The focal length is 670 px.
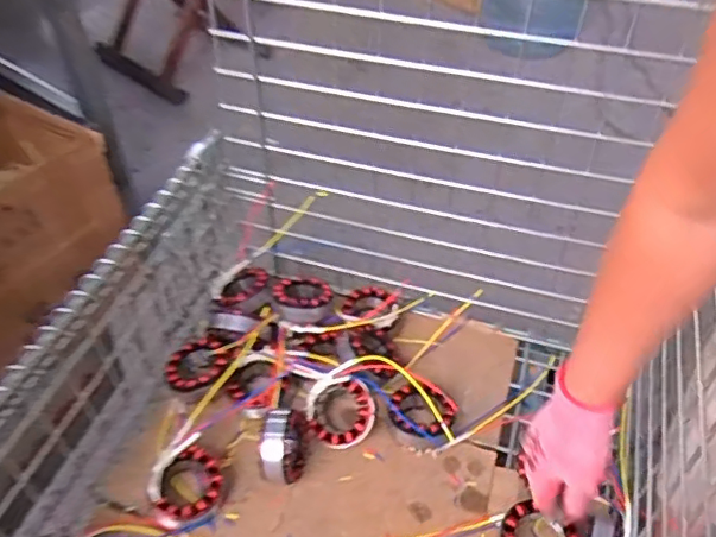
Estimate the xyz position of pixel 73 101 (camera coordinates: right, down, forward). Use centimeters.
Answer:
(-58.2, -34.1, 136.2)

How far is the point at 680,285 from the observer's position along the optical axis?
395mm

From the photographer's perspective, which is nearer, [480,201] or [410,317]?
[480,201]

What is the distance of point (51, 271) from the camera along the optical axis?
39.52 inches

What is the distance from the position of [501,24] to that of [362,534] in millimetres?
570

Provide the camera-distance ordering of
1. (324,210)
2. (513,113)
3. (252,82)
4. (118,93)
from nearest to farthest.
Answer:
(513,113) → (252,82) → (324,210) → (118,93)

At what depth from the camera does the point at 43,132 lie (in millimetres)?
1107

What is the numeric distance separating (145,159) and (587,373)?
47.03 inches

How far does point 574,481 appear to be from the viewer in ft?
1.78

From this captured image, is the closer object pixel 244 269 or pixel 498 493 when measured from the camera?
pixel 498 493

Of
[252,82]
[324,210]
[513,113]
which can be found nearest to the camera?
[513,113]

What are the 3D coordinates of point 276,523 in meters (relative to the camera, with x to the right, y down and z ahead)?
(-0.094, 0.293, 0.767)

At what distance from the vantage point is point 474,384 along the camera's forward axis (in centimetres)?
89.9

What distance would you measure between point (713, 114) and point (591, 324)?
0.18 meters

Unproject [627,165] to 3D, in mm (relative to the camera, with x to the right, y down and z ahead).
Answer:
(292, -111, 723)

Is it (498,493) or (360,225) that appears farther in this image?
(360,225)

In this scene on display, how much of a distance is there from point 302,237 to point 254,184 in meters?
0.10

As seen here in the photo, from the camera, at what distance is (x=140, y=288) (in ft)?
2.66

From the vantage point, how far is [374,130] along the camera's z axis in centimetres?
80.1

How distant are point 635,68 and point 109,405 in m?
0.69

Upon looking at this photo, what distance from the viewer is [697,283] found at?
39.3cm

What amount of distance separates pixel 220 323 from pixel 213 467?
18.1 cm

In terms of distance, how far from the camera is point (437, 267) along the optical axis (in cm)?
93.1
